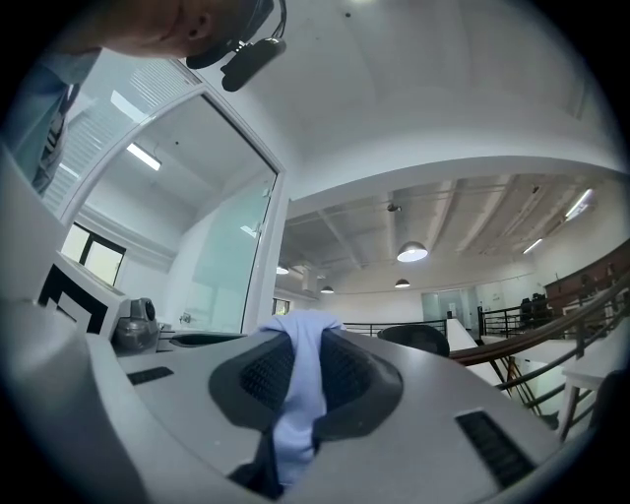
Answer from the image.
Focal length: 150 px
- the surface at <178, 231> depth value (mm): 2669
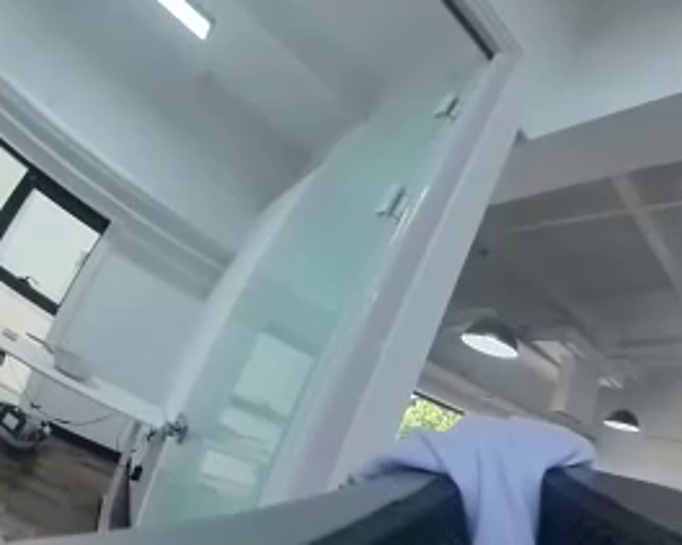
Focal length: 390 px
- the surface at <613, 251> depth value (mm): 3020
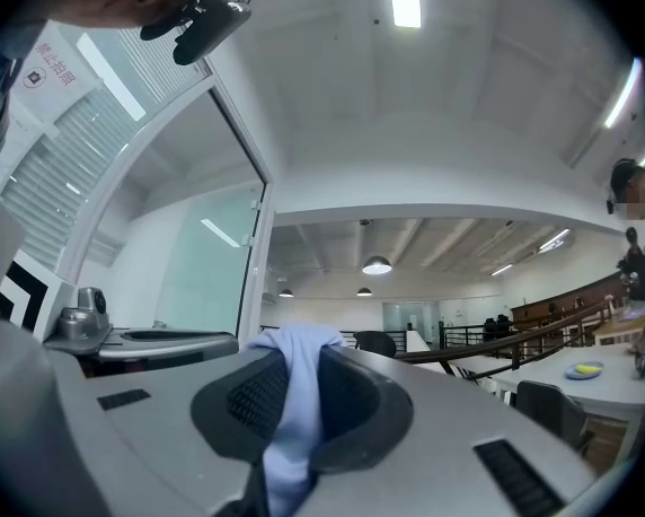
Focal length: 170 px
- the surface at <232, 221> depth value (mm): 1279
